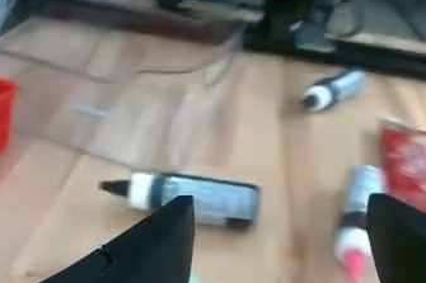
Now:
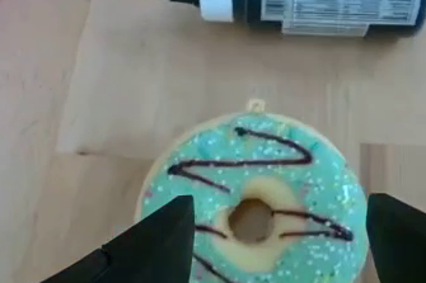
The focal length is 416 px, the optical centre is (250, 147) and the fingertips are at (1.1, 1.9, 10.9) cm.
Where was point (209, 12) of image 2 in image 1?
[133, 202]
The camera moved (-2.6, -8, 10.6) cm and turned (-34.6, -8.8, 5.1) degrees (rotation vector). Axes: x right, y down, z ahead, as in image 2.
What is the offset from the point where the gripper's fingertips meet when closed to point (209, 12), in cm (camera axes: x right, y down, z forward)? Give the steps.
In image 1: (133, 202)
Lens distortion: small
Corrected for the turn = (133, 202) rotated by (34.6, 8.8, -5.1) degrees = (187, -54)
Disparity in y = -54 - 12 = -66 px
Pixels from centre = -54 - 147 = -201 px
Depth = (focal length · move down - pixels from centre · move ahead) / disparity = (416 · (-8) - (-201) · 10.6) / (-66) = (-3328 - (-2130.6)) / (-66) = -1197.4 / (-66) = 18.1 cm
Right of the camera = (x - centre x) · depth / focal length = (209 - 250) · 18.1 / 416 = -1.8 cm
Down from the camera = (y - centre y) · depth / focal length = (12 - 147) · 18.1 / 416 = -5.9 cm
From the fingertips = (right, down, depth) - fingertips = (-1.8, -5.9, 18.1) - (1.1, 1.9, 10.9) = (-2.9, -7.8, 7.2) cm
Between the fingers? no
